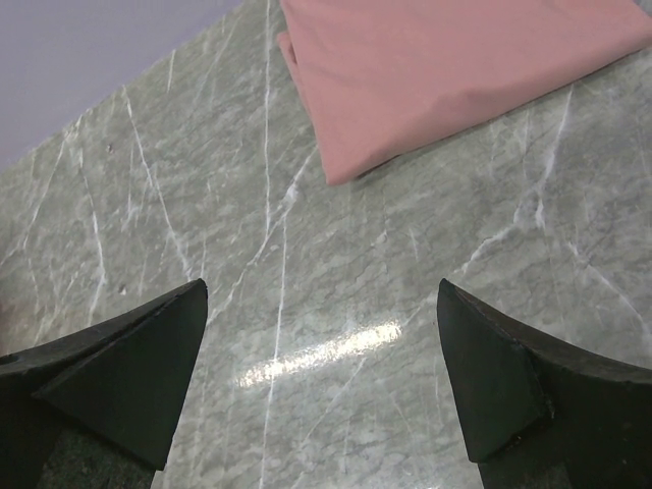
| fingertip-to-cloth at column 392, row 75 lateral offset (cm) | 5.2 to the right |
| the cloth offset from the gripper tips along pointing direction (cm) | 23.9 |
